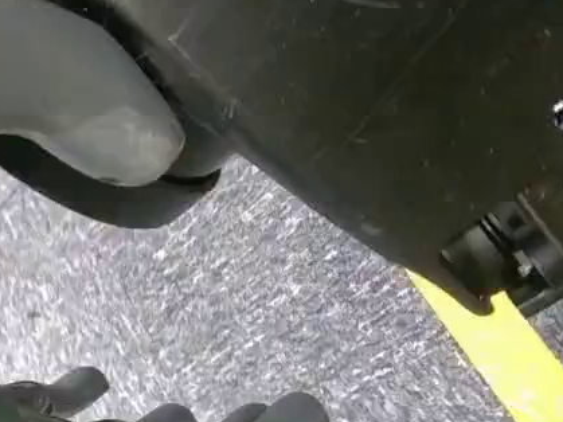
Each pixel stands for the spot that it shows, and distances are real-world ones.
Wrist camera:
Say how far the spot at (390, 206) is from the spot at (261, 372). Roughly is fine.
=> 24 cm
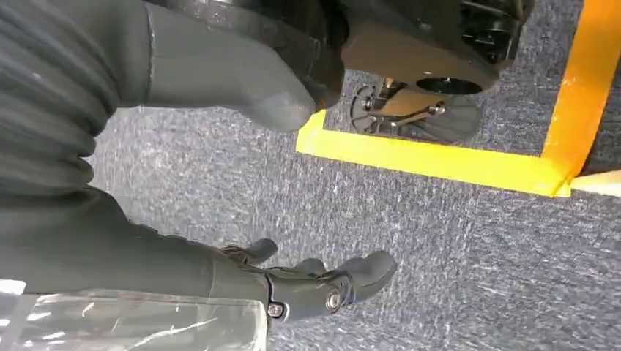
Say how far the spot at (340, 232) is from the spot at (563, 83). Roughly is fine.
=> 25 cm
